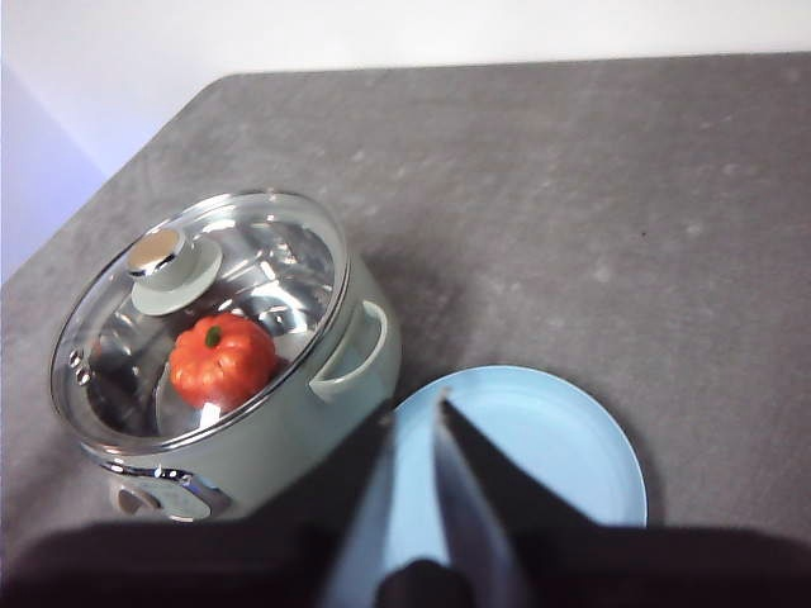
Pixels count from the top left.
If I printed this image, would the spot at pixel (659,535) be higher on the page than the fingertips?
No.
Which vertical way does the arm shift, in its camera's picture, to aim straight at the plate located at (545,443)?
Down.
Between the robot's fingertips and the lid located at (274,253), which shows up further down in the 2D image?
The robot's fingertips.
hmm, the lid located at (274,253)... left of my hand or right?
Left.
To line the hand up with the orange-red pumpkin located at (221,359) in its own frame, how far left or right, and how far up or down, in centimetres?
Left 14.4 centimetres and down 12.1 centimetres.
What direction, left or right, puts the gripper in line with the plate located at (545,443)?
Right.
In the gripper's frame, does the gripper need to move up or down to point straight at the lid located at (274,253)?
Down.
